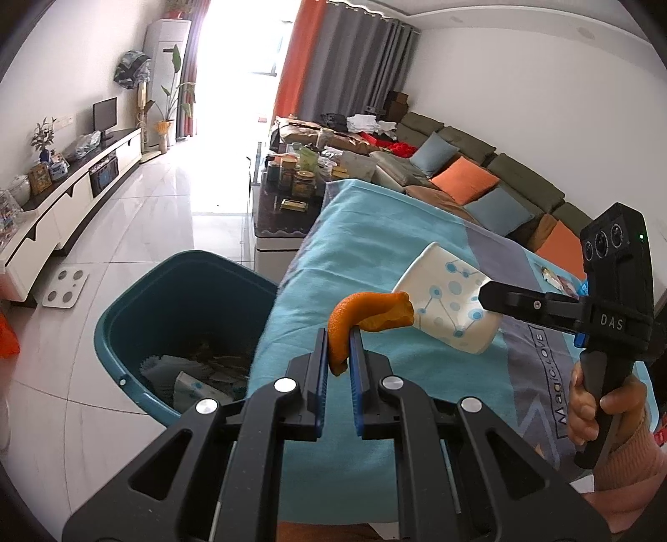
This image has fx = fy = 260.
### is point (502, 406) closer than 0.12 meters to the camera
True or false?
False

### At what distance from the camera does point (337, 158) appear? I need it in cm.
I'd estimate 114.9 centimeters.

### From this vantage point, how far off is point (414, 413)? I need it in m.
Its depth is about 0.067 meters.

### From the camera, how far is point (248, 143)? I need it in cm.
Estimated at 303.2 centimeters.

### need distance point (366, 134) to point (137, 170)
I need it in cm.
Just about 253.6 centimeters.

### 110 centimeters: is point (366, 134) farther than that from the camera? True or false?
True

